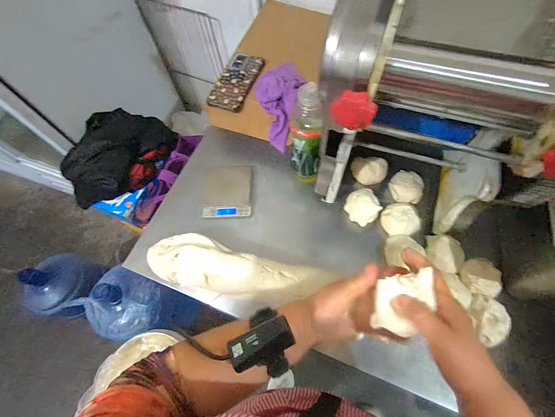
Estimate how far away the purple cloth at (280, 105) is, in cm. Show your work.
Edge pixels: (294, 66), (270, 142)
Actual size ~ 17.5 cm
Size in pixels = sqrt((294 - 270)**2 + (142 - 66)**2) = 80 px
Focal length ~ 270 px
Depth = focal length * actual size / size in pixels = 270 * 17.5 / 80 = 59.1 cm
